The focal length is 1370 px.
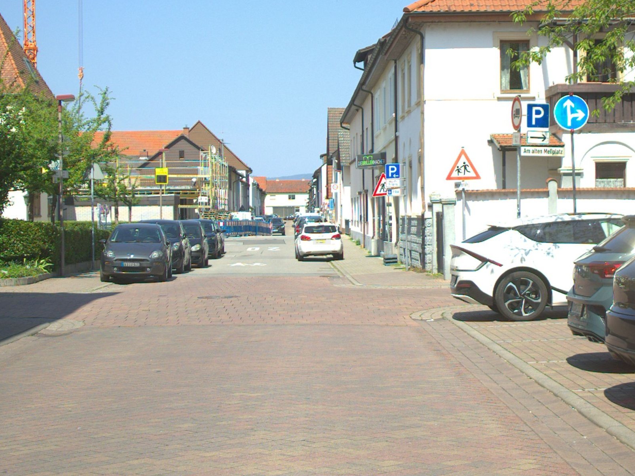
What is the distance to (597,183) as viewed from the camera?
112ft

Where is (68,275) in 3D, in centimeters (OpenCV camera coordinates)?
(-641, 96, 3517)

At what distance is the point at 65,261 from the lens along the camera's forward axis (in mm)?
35492

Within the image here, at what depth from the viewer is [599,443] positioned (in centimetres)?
934

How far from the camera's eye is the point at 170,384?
41.1ft

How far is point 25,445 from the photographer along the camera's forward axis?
9.21 metres

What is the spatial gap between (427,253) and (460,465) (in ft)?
99.9

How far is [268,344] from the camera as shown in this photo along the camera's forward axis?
54.4ft

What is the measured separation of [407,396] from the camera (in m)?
11.6

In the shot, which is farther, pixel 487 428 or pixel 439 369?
pixel 439 369

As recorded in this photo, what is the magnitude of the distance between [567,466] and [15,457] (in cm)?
352

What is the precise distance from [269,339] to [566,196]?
15.6 m

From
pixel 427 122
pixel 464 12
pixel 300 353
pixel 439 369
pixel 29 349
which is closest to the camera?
pixel 439 369

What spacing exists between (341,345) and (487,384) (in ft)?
13.6

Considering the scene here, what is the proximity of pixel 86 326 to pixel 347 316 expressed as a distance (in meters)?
4.09

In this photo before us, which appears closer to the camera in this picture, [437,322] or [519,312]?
[519,312]

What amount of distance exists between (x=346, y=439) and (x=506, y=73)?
27.1 meters

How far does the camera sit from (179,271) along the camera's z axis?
114 ft

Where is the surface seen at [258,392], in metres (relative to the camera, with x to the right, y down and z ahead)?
(-0.51, 1.31, 11.67)

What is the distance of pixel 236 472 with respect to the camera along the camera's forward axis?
26.7ft

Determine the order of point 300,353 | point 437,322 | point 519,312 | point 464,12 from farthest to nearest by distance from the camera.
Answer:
point 464,12
point 437,322
point 519,312
point 300,353

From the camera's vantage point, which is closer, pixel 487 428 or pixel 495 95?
pixel 487 428

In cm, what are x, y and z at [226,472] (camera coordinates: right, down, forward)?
(-54, 139, 813)
